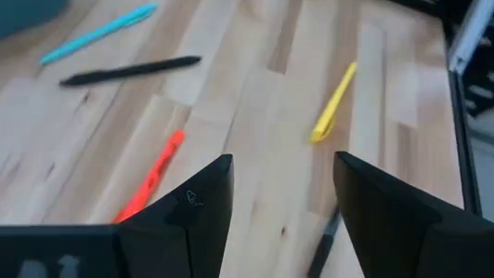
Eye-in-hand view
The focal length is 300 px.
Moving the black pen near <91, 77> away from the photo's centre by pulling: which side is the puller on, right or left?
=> left
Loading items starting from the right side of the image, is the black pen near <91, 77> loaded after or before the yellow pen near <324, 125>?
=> after
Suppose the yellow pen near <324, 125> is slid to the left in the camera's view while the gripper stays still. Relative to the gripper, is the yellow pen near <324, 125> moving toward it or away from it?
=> toward it
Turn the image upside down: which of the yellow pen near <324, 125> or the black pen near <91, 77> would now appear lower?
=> the black pen
